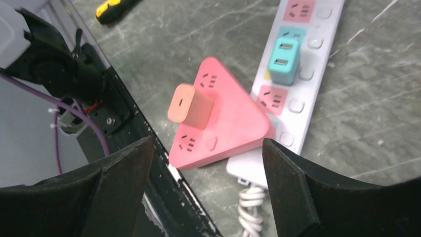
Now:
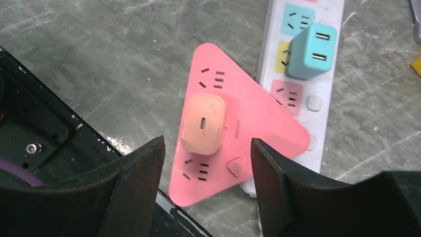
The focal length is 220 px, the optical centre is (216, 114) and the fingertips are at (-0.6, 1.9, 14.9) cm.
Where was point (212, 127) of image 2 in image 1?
[185, 105]
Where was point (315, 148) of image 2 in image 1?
[292, 144]
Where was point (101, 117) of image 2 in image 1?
[149, 108]
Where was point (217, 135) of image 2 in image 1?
[187, 111]
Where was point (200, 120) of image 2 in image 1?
[179, 100]
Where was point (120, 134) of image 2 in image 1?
[157, 120]
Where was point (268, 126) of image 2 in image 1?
[239, 115]
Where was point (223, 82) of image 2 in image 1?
[214, 83]
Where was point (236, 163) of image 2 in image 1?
[212, 140]
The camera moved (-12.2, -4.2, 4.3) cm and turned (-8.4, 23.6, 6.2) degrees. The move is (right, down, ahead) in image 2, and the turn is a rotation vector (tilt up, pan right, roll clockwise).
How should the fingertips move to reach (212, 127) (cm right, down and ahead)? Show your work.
In image 1: (185, 105)
Lens distortion: small
With the camera's turn undone = (185, 105) rotated by (8.4, -23.6, -6.2) degrees = (76, 77)
Disparity in x = 76 - 212 = -136 px
Pixels from centre = 76 - 216 = -140 px
Depth = (focal length * move right - pixels from centre * move ahead) / disparity = (220 * (-12.2) - (-140) * 4.3) / (-136) = (-2684 - (-602)) / (-136) = -2082 / (-136) = 15.3 cm
Right of the camera = (x - centre x) * depth / focal length = (212 - 216) * 15.3 / 220 = -0.3 cm
Down from the camera = (y - centre y) * depth / focal length = (127 - 114) * 15.3 / 220 = 0.9 cm
From the fingertips = (right, down, depth) - fingertips = (-0.3, 0.9, 15.3) - (-0.6, 1.9, 14.9) = (0.3, -1.0, 0.4) cm
Would the fingertips close on that exact spot? maybe
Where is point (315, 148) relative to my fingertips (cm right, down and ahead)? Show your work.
In image 1: (292, 144)
Lens distortion: small
With the camera's turn undone = (292, 144) rotated by (8.4, -23.6, -6.2) degrees = (199, 107)
Disparity in x = 199 - 315 = -116 px
Pixels from centre = 199 - 216 = -17 px
Depth = (focal length * move right - pixels from centre * move ahead) / disparity = (220 * (-12.2) - (-17) * 4.3) / (-116) = (-2684 - (-73.1)) / (-116) = -2610.9 / (-116) = 22.5 cm
Right of the camera = (x - centre x) * depth / focal length = (315 - 216) * 22.5 / 220 = 10.1 cm
Down from the camera = (y - centre y) * depth / focal length = (148 - 114) * 22.5 / 220 = 3.5 cm
From the fingertips = (right, down, depth) - fingertips = (10.1, 3.5, 22.5) - (-0.6, 1.9, 14.9) = (10.7, 1.6, 7.6) cm
Would the fingertips close on that exact spot? no
